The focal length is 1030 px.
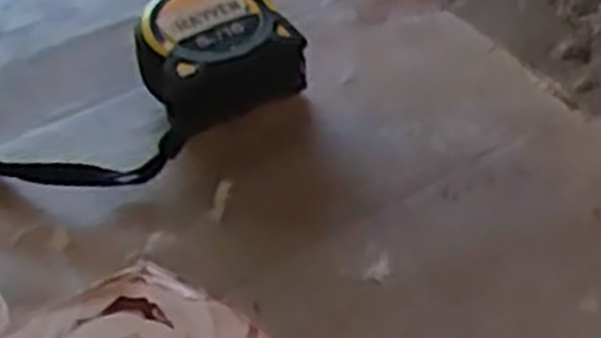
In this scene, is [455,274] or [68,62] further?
[68,62]

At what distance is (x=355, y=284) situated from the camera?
15.84 inches

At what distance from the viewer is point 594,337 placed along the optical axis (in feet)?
1.231

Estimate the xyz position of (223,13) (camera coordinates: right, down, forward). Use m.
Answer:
(-0.035, -0.071, 0.473)

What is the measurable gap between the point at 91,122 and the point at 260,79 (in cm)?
8.4

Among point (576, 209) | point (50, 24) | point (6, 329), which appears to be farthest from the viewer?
point (50, 24)

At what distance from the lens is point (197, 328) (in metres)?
0.378

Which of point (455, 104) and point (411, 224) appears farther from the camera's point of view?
point (455, 104)

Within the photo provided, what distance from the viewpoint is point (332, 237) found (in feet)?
1.384

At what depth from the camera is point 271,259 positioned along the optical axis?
414 mm

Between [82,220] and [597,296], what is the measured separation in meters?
0.212

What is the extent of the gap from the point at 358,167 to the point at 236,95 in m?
0.063

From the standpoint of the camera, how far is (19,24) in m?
0.541

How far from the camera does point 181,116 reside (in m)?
0.457

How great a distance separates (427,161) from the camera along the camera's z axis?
455 mm

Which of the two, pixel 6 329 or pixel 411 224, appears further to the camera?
pixel 411 224

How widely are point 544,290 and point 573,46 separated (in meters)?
1.477

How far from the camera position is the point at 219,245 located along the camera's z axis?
42.1cm

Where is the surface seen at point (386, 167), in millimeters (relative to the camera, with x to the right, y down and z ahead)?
(38, -1, 455)

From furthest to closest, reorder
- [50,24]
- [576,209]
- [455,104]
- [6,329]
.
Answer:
[50,24]
[455,104]
[576,209]
[6,329]

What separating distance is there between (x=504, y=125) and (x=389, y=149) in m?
0.054

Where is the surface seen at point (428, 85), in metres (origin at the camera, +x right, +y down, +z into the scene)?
(0.061, -0.040, 0.489)

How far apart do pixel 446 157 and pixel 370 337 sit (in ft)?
0.353
